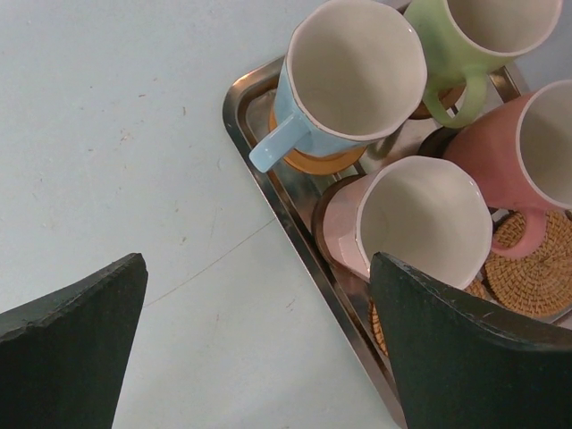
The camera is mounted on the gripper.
**Question:** Moving 4 centimetres along the pointing direction, do the gripper's fingertips undershoot the woven coaster near (535, 283)? Answer yes or no.
**Answer:** Yes

**Question:** Measured directly from the gripper's fingertips, is the pink cup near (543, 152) more than 33 centimetres away? Answer yes or no.
**Answer:** No

**Question:** camera fixed. does the woven coaster near (535, 283) move left or right to get centred horizontally?
**Answer:** left

